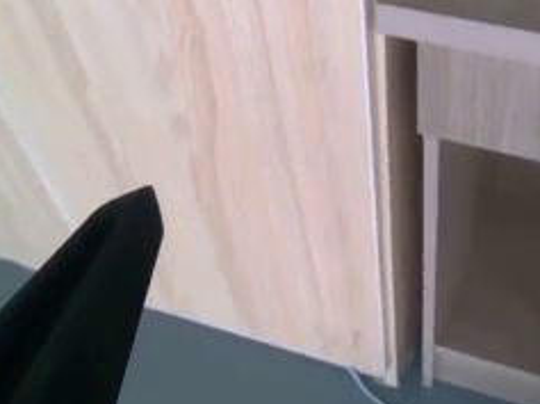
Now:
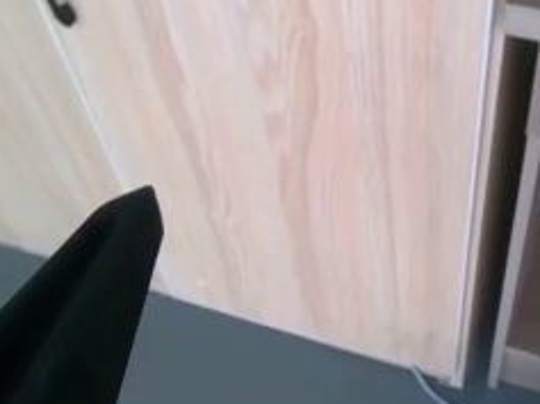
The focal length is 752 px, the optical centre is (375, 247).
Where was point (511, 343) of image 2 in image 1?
[440, 342]
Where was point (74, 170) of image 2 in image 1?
[1, 171]
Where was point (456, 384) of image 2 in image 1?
[392, 383]
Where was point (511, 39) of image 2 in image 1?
[391, 39]
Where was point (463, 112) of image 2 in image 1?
[353, 112]
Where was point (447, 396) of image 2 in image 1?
[383, 395]
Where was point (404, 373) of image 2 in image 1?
[340, 372]
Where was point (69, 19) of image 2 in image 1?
out of view
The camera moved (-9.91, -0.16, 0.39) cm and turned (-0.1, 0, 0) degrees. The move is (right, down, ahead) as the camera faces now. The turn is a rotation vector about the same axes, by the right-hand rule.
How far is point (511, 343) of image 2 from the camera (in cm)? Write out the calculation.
Same point in image 1: (440, 342)
Lens distortion: small
With the camera's turn undone = (440, 342) rotated by (0.1, 0, 0) degrees = (440, 341)
Disparity in x = 440 − 511 = -71 px
Pixels from centre = 440 − 375 = 65 px
Depth = (focal length × move right − pixels from centre × move ahead) / disparity = (752 × (-9.91) − 65 × 0.39) / (-71) = (-7452.32 − 25.35) / (-71) = -7477.67 / (-71) = 105.3 cm
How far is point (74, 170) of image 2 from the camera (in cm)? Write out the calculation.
Same point in image 1: (1, 171)
Lens distortion: small
With the camera's turn undone = (1, 171) rotated by (0.1, 0, 0) degrees = (1, 170)
Disparity in x = 1 − 74 = -73 px
Pixels from centre = 1 − 375 = -374 px
Depth = (focal length × move right − pixels from centre × move ahead) / disparity = (752 × (-9.91) − (-374) × 0.39) / (-73) = (-7452.32 − (-145.86)) / (-73) = -7306.46 / (-73) = 100.1 cm
